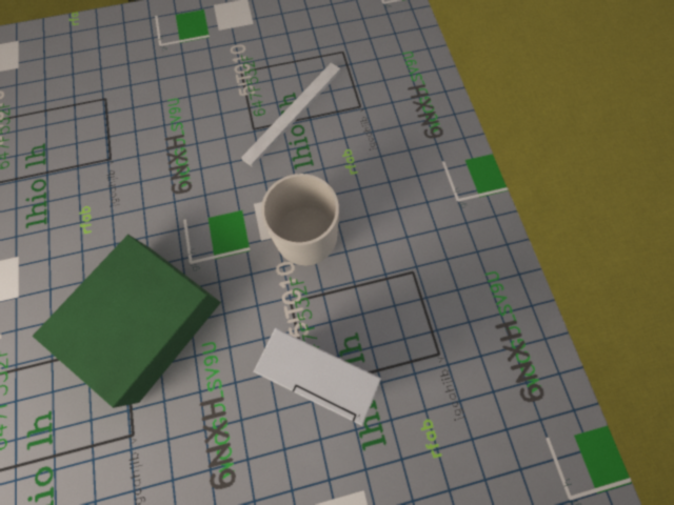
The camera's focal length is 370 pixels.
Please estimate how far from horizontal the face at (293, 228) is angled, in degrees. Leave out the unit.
0
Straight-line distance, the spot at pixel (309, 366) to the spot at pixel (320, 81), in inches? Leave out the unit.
14.8
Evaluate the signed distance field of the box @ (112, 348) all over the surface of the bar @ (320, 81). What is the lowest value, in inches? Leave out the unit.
5.8
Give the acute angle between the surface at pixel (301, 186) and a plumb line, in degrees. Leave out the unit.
0
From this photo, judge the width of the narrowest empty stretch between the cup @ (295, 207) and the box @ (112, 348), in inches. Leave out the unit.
3.2
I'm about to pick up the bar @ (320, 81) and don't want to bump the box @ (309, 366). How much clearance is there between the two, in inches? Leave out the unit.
8.4
